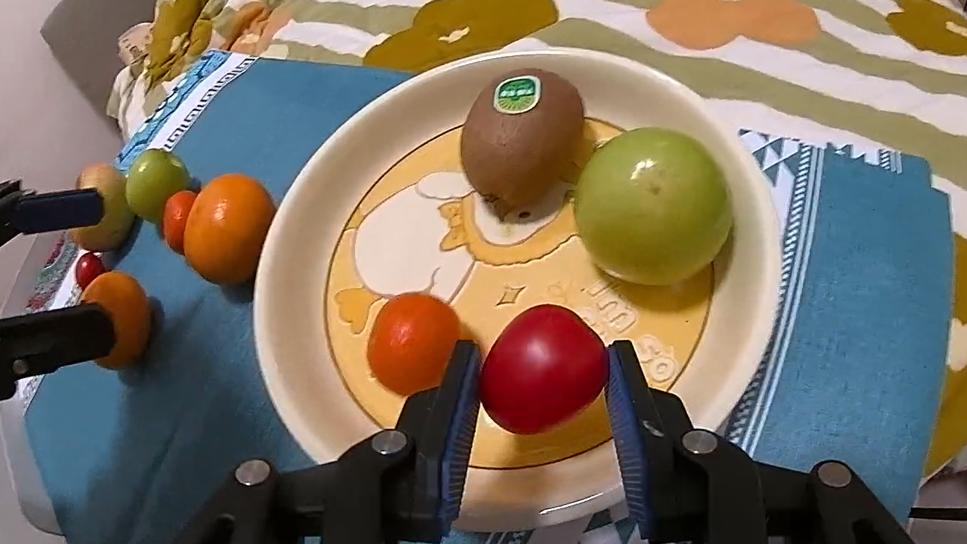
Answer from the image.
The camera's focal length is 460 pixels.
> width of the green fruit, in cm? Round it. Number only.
5
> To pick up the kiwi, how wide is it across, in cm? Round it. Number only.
6
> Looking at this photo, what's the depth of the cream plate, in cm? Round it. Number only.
18
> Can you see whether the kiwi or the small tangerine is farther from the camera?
kiwi
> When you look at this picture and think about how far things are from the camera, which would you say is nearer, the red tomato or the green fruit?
red tomato
